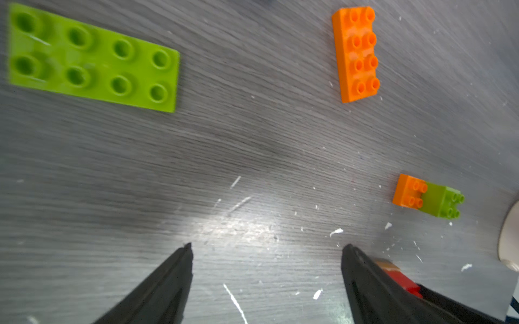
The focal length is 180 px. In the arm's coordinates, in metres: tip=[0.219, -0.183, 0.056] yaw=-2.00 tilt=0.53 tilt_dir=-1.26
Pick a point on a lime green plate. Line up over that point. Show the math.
Lime green plate: at (92, 58)
Spot straight below the gripper: (240, 222)
Error right in the picture: about -0.072 m
Error up in the picture: about 0.093 m
Picture right, in the arm's axes = (cos(yaw), sin(yaw)) = (cos(-2.00), sin(-2.00)) = (-0.416, -0.909)
Picture up, in the arm's axes = (-sin(yaw), cos(yaw)) = (0.909, -0.416)
Move = error right * picture right + error up * picture up = -0.072 * (-0.416, -0.909) + 0.093 * (0.909, -0.416) = (0.114, 0.027) m
Goal = tip + move = (0.219, -0.183) + (0.114, 0.027) = (0.333, -0.156) m
Distance to move = sqrt(0.114^2 + 0.027^2) = 0.117 m
Lined up before moving (within 0.02 m)? 0.117 >= 0.02, so no
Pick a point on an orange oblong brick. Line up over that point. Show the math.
Orange oblong brick: at (357, 53)
Spot straight below the gripper: (240, 222)
Error right in the picture: about 0.093 m
Error up in the picture: about 0.119 m
Picture right, in the arm's axes = (cos(yaw), sin(yaw)) = (cos(-2.00), sin(-2.00)) = (-0.416, -0.909)
Picture up, in the arm's axes = (-sin(yaw), cos(yaw)) = (0.909, -0.416)
Move = error right * picture right + error up * picture up = 0.093 * (-0.416, -0.909) + 0.119 * (0.909, -0.416) = (0.069, -0.134) m
Goal = tip + move = (0.219, -0.183) + (0.069, -0.134) = (0.288, -0.317) m
Distance to move = sqrt(0.069^2 + (-0.134)^2) = 0.151 m
Lined up before moving (within 0.02 m)? 0.151 >= 0.02, so no
